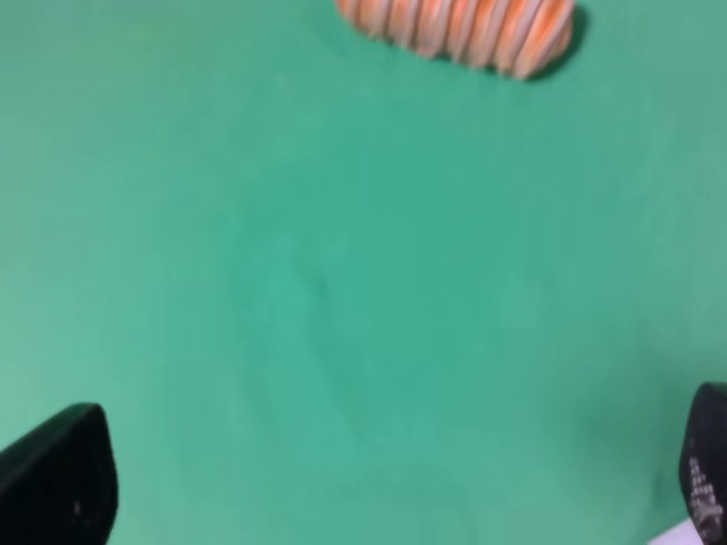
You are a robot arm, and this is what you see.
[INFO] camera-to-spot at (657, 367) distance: 0.40 meters
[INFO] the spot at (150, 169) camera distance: 0.45 meters
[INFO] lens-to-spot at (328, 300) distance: 0.43 meters
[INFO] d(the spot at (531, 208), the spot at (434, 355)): 0.11 meters
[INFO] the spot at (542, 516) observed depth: 0.39 meters
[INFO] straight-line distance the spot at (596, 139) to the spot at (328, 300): 0.19 meters
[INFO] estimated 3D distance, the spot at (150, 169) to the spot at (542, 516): 0.32 meters
